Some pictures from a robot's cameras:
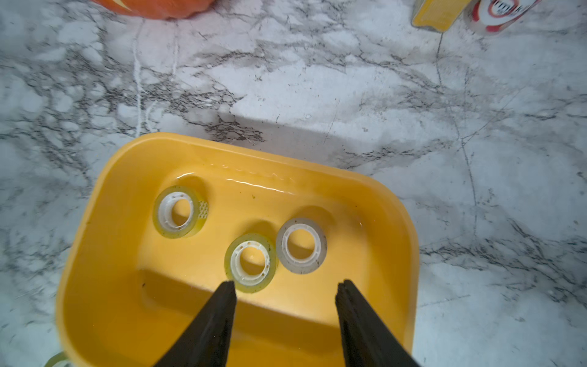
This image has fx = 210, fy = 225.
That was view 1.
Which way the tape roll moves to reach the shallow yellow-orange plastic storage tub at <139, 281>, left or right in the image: left.
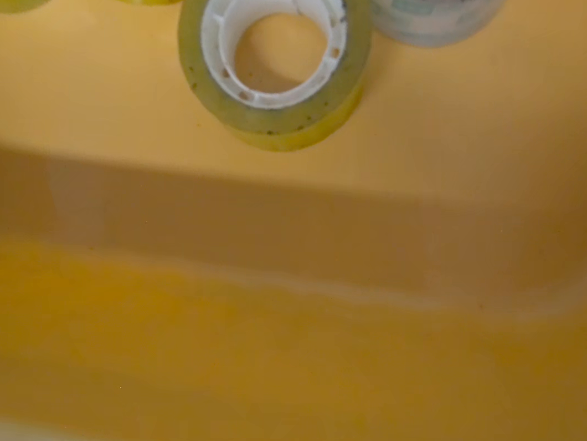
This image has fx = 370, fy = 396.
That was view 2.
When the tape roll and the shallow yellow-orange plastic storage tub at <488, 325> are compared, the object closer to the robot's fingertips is the shallow yellow-orange plastic storage tub.
